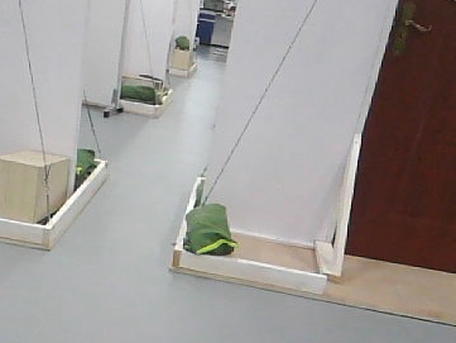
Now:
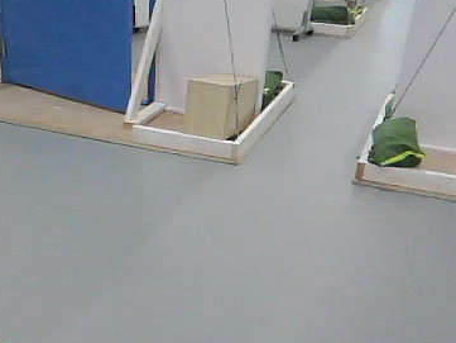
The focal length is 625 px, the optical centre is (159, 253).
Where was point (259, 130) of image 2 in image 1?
[72, 213]
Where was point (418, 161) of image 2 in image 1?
[231, 249]
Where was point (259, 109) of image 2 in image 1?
[71, 190]
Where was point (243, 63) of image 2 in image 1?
[53, 140]
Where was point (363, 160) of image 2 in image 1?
[179, 247]
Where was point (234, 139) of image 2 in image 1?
[45, 223]
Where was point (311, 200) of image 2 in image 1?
[128, 291]
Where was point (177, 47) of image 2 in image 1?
out of view
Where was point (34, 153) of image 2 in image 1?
out of view
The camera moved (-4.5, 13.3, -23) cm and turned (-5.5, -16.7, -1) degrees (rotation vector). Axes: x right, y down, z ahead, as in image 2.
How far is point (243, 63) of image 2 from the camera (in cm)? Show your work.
Match in image 1: (53, 140)
Lens distortion: small
Corrected for the turn = (53, 140) rotated by (5.5, 16.7, 1) degrees = (239, 77)
Parallax in y = 77 - 63 = 14 px
Pixels from centre = 77 - 253 = -176 px
Depth = (focal length × move down - pixels from centre × move ahead) / parallax = (625 × 13.3 - (-176) × (-23)) / 14 = (8312.5 - 4048) / 14 = 4264.5 / 14 = 304.6 cm
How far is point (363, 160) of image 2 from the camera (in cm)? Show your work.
Match in image 1: (179, 247)
Lens distortion: small
Corrected for the turn = (179, 247) rotated by (5.5, 16.7, 1) degrees = (370, 186)
Parallax in y = 186 - 160 = 26 px
Pixels from centre = 186 - 253 = -67 px
Depth = (focal length × move down - pixels from centre × move ahead) / parallax = (625 × 13.3 - (-67) × (-23)) / 26 = (8312.5 - 1541) / 26 = 6771.5 / 26 = 260.4 cm
